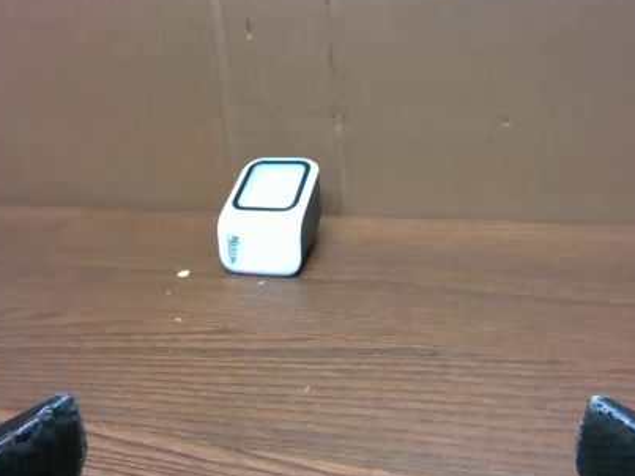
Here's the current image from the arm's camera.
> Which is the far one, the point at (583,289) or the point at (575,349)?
The point at (583,289) lies farther out.
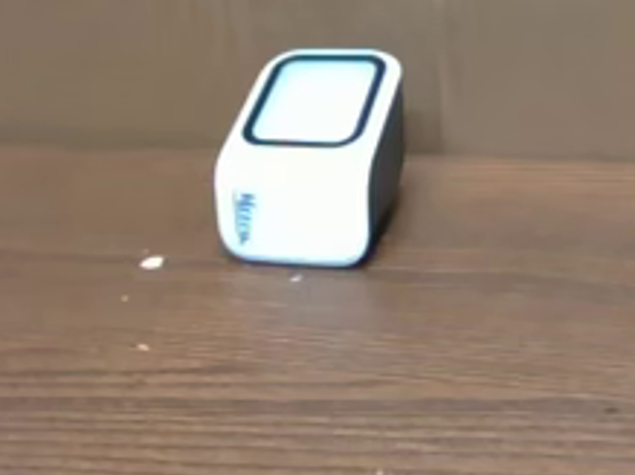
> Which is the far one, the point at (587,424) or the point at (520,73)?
The point at (520,73) lies farther out.
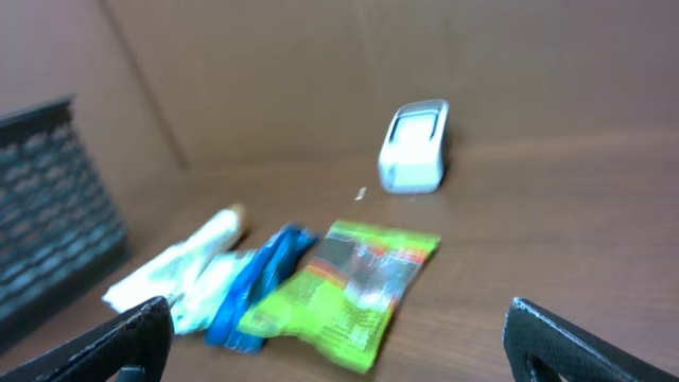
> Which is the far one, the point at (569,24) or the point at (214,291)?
The point at (569,24) lies farther out.
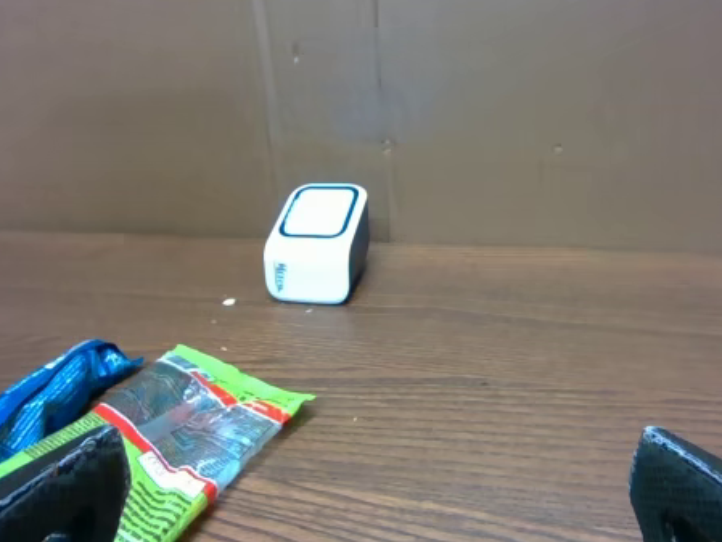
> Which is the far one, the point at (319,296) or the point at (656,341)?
The point at (319,296) lies farther out.
